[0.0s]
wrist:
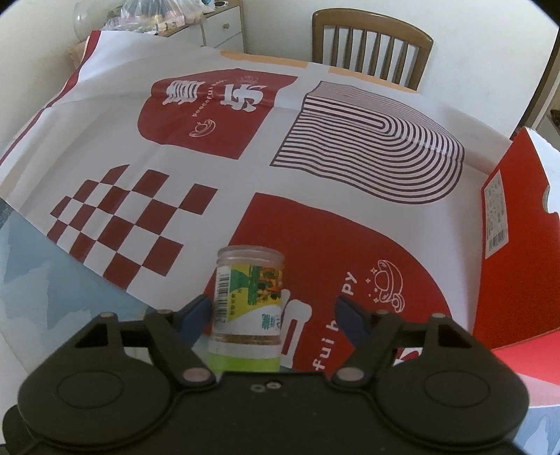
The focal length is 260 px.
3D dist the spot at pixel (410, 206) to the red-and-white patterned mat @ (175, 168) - 0.248 metres
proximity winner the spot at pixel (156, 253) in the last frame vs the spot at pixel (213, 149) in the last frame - the spot at pixel (156, 253) in the last frame
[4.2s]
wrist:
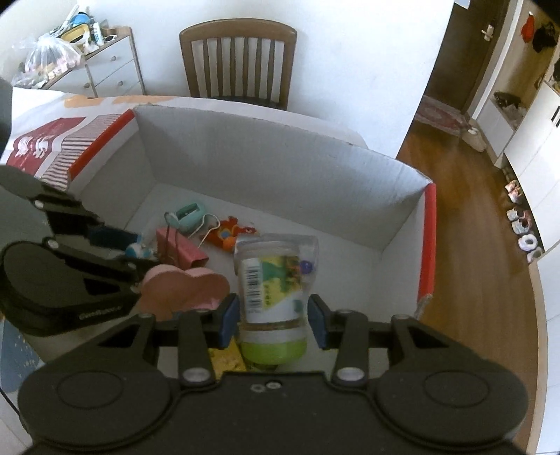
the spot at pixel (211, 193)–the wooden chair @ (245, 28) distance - 0.866 metres
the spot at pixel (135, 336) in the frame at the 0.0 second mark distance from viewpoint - 0.079 metres
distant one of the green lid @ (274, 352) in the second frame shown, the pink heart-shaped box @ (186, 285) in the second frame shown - the pink heart-shaped box
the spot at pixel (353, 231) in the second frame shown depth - 0.245 metres
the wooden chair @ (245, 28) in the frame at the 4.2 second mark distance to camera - 0.732 metres
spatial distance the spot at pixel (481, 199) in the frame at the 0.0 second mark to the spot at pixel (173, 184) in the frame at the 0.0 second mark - 0.352 metres
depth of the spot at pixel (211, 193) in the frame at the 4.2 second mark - 0.275 metres
